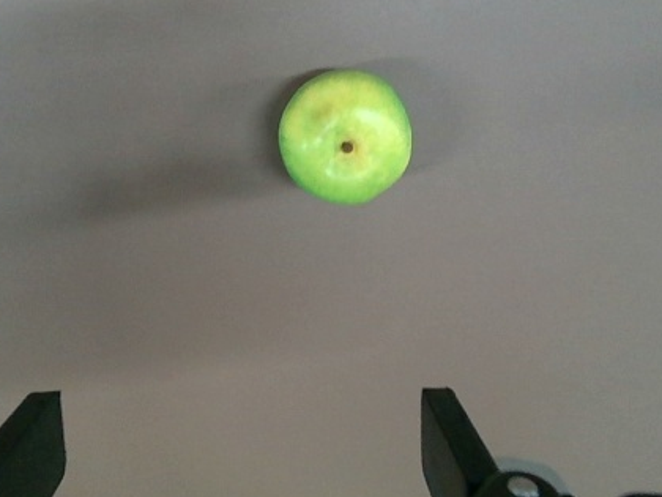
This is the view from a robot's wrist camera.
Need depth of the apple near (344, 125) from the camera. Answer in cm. about 35.3cm
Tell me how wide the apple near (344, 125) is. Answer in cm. about 7.7cm
